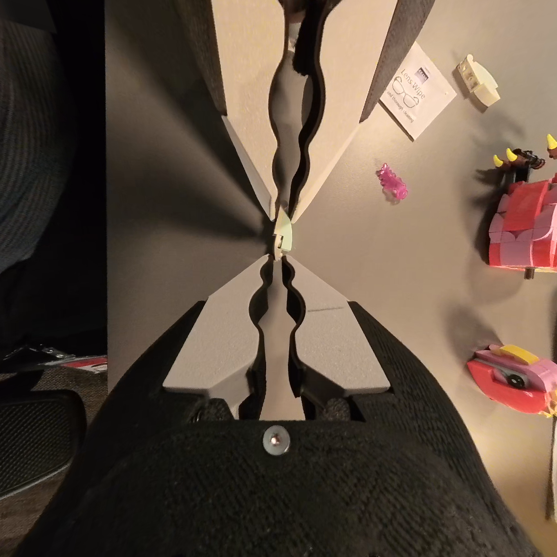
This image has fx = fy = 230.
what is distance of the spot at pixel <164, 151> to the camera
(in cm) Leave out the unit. 14.5
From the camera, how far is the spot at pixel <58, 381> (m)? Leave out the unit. 0.702
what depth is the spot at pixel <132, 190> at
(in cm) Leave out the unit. 14.2
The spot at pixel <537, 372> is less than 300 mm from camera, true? Yes
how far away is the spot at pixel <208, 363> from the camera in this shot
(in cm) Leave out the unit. 7.1
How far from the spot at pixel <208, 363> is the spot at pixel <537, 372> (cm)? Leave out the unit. 19.7
